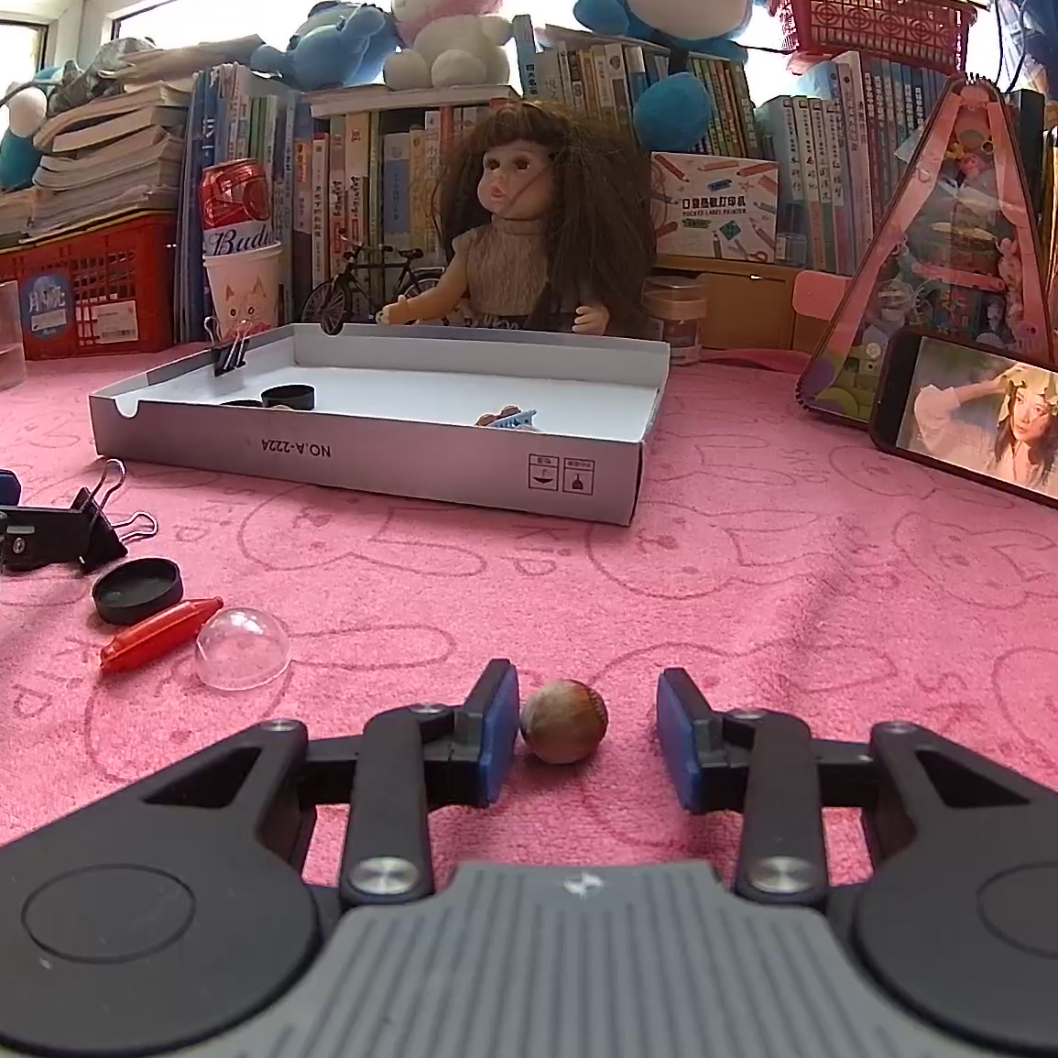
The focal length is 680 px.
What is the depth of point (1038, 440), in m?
0.335
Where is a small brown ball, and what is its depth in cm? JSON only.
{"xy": [561, 724], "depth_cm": 15.3}
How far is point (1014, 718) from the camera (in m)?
0.169
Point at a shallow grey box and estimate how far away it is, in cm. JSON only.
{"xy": [398, 397], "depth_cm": 43.0}
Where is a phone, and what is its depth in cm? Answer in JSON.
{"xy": [994, 418], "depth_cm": 35.1}
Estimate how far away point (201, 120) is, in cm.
52.9
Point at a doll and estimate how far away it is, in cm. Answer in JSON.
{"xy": [546, 235], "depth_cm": 50.7}
